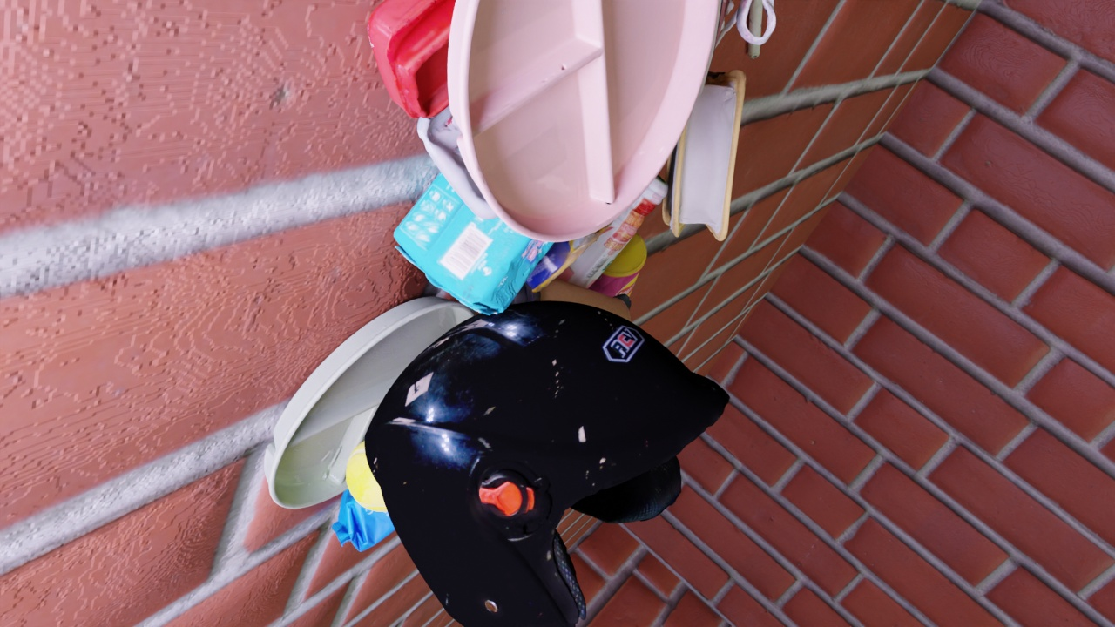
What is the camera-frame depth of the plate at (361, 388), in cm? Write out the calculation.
Edges: (428, 297), (275, 504)
Actual size across the line of sight: about 22.3 cm
Apparent size = sqrt((428 - 275)^2 + (504 - 297)^2) = 257 px
Focal length: about 800 px
Depth = focal length * actual size / apparent size = 800 * 22.3 / 257 = 69.4 cm
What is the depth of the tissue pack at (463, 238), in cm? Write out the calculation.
Edges: (410, 209), (526, 282)
Actual size across the line of sight: about 9.6 cm
Apparent size = sqrt((526 - 410)^2 + (282 - 209)^2) = 137 px
Depth = focal length * actual size / apparent size = 800 * 9.6 / 137 = 56.1 cm
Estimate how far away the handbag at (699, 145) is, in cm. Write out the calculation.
Edges: (737, 70), (716, 241)
Actual size across the line of sight: about 17.9 cm
Apparent size = sqrt((737 - 716)^2 + (241 - 70)^2) = 172 px
Depth = focal length * actual size / apparent size = 800 * 17.9 / 172 = 83.3 cm
